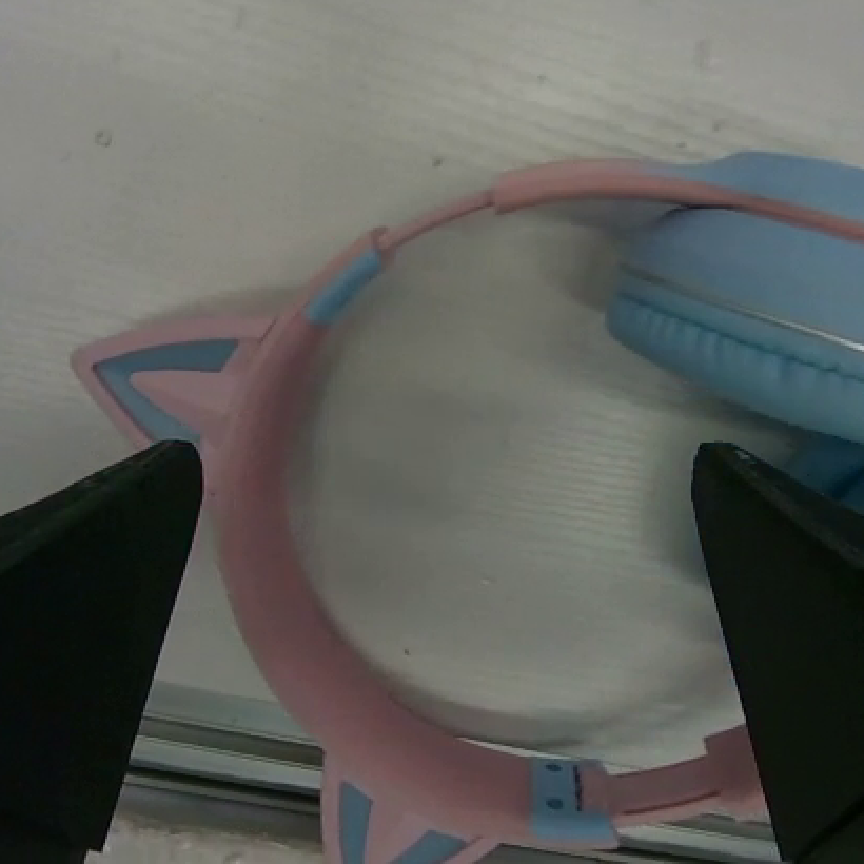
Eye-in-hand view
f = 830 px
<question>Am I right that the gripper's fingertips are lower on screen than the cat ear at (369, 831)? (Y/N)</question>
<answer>N</answer>
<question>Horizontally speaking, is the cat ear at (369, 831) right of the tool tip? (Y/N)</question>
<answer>N</answer>
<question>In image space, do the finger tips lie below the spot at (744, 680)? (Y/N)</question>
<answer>N</answer>
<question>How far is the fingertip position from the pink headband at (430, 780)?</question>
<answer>0.123 m</answer>
